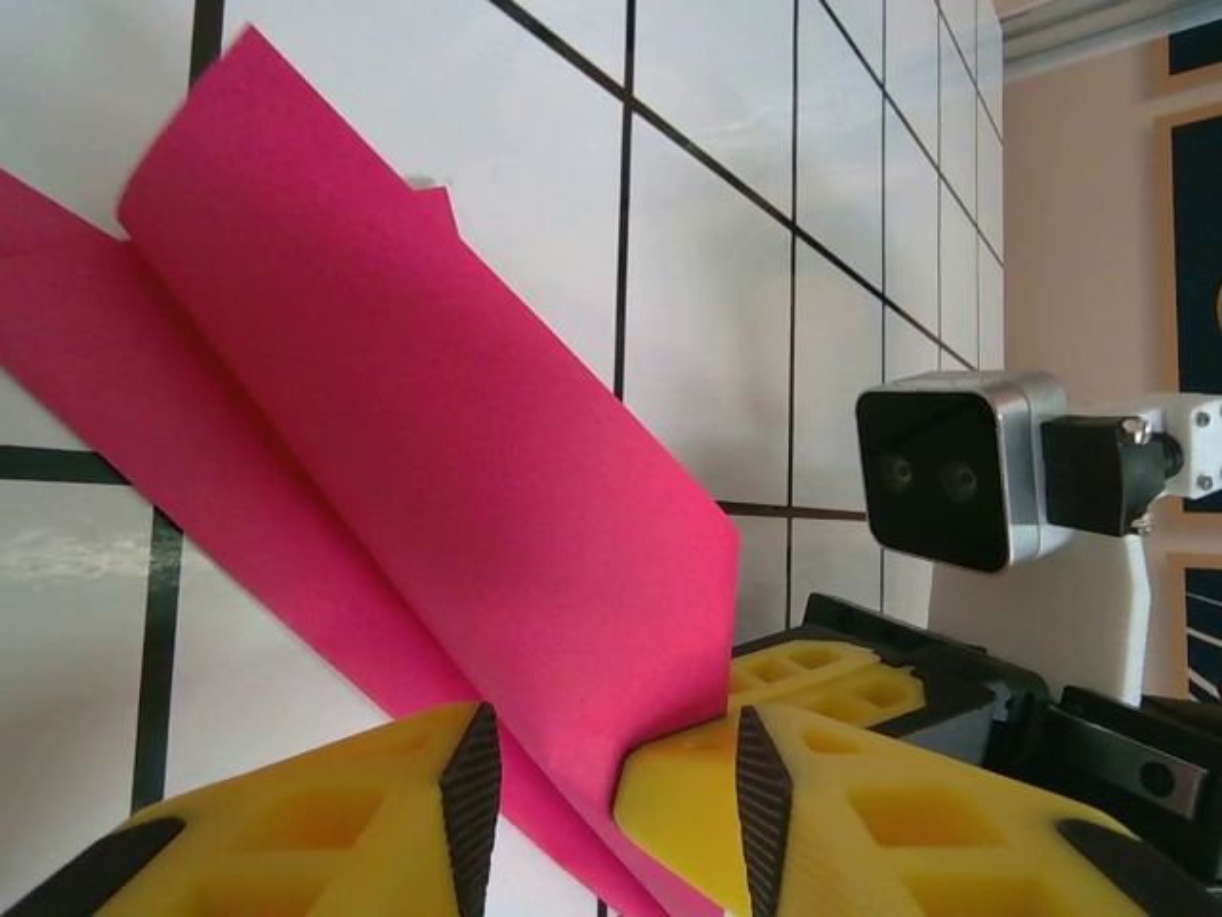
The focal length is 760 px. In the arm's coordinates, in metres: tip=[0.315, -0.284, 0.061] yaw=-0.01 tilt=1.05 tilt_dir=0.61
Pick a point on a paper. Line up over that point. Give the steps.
Paper: pixel (363, 425)
Spot straight below the gripper: (365, 684)
Gap right in the image ≈ -0.008 m
Gap up in the image ≈ 0.041 m
Image right, in the arm's axes = (cos(yaw), sin(yaw)) = (cos(-0.01), sin(-0.01)) = (1.000, -0.010)
Image up, in the arm's axes = (-sin(yaw), cos(yaw)) = (0.010, 1.000)
Move = gap right × image right + gap up × image up = -0.008 × (1.000, -0.010) + 0.041 × (0.010, 1.000) = (-0.008, 0.041) m
Target = tip + move = (0.315, -0.284) + (-0.008, 0.041) = (0.307, -0.243) m
Length of the move = √((-0.008)² + 0.041²) = 0.042 m
Lined up to begin with (within 0.02 m)? 0.042 ≥ 0.02, so no
